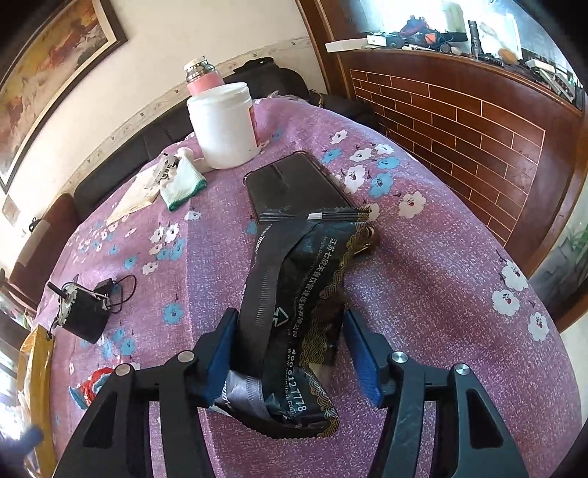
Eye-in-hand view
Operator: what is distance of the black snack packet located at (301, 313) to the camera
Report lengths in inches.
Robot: 4 inches
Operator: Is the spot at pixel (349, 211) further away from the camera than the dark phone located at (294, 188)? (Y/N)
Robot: N
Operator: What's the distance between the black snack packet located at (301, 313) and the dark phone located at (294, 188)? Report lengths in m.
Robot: 0.13 metres
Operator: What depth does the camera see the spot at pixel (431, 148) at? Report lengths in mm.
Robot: 639 millimetres
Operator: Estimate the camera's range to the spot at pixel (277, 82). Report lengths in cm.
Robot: 109 centimetres
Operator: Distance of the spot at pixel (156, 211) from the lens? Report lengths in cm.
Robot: 30 centimetres
